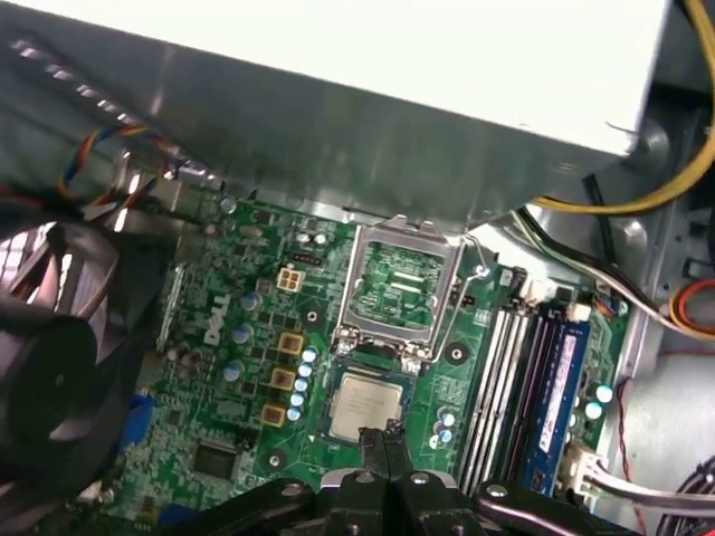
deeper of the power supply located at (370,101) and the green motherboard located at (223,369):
green motherboard
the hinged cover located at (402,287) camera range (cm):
22.5
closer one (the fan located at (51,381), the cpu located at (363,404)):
fan
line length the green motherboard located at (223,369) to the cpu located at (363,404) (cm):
7.1
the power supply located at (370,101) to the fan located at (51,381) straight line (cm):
11.7
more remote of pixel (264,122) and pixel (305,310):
pixel (305,310)
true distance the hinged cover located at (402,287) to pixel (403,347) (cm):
3.0
